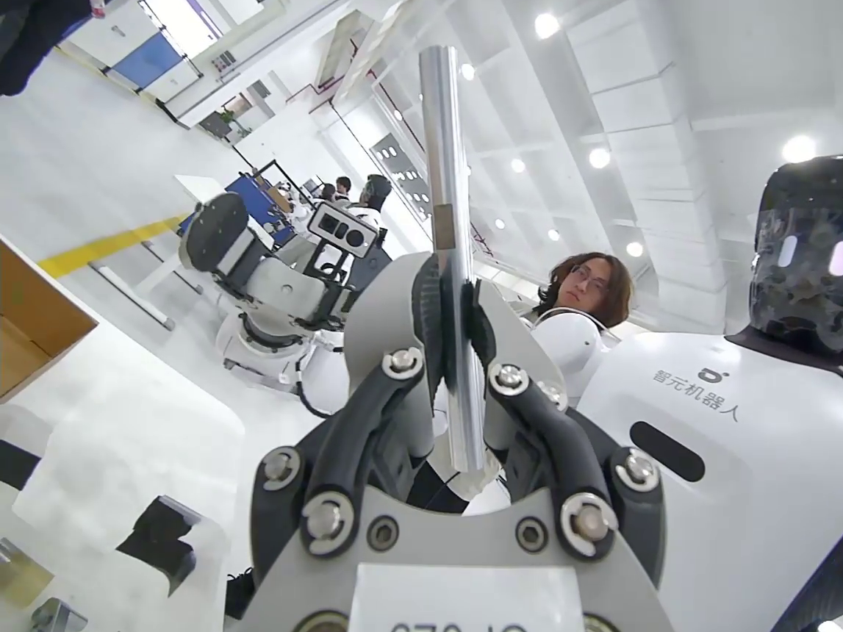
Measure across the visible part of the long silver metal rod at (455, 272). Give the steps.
Physical span ≈ 14.9 cm
Opposite edges: (437, 46), (471, 471)
Span in the image = √((471 - 437)² + (471 - 46)²) = 426 px
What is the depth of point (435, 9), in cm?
518.6
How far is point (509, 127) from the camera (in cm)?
561.4
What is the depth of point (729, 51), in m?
2.969
